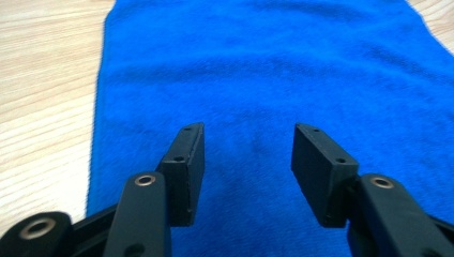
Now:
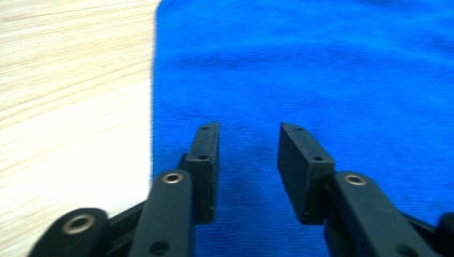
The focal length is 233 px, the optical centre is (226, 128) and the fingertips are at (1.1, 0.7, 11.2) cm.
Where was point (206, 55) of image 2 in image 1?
[152, 67]
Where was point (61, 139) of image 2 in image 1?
out of view
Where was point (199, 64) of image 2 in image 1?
[145, 77]
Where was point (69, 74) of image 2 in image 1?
[5, 89]
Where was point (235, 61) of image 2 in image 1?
[181, 73]
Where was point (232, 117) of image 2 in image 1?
[174, 131]
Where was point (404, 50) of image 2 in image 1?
[344, 60]
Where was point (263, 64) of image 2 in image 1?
[210, 76]
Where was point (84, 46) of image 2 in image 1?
[25, 59]
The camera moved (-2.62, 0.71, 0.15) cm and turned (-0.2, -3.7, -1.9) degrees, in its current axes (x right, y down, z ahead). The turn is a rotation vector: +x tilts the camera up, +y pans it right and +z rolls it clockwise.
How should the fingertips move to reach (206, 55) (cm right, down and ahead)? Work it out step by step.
In image 1: (152, 67)
Lens distortion: small
Corrected for the turn = (152, 67) rotated by (0.2, 3.7, 1.9) degrees = (170, 65)
Shift in x = 170 − 206 = -36 px
Pixels from centre = 170 − 226 = -56 px
Depth = (focal length × move right − pixels from centre × move ahead) ÷ shift = (233 × (-2.62) − (-56) × 0.15) ÷ (-36) = (-610.46 − (-8.4)) ÷ (-36) = -602.06 ÷ (-36) = 16.7 cm
Right of the camera = (x − centre x) × depth ÷ focal length = (206 − 226) × 16.7 ÷ 233 = -1.4 cm
Down from the camera = (y − centre y) × depth ÷ focal length = (55 − 128) × 16.7 ÷ 233 = -5.2 cm
From the fingertips = (right, down, depth) − fingertips = (-1.4, -5.2, 16.7) − (1.1, 0.7, 11.2) = (-2.5, -5.9, 5.5) cm
Between the fingers? no
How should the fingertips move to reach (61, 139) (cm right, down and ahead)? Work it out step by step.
In image 1: out of view, so can't triangulate
Depth by eye ≈ 13.8 cm
Right of the camera = (x − centre x) × depth ÷ focal length = (61 − 226) × 13.8 ÷ 233 = -9.8 cm
Down from the camera = (y − centre y) × depth ÷ focal length = (139 − 128) × 13.8 ÷ 233 = 0.7 cm
From the fingertips = (right, down, depth) − fingertips = (-9.8, 0.7, 13.8) − (1.1, 0.7, 11.2) = (-10.9, 0.0, 2.6) cm
Between the fingers? no
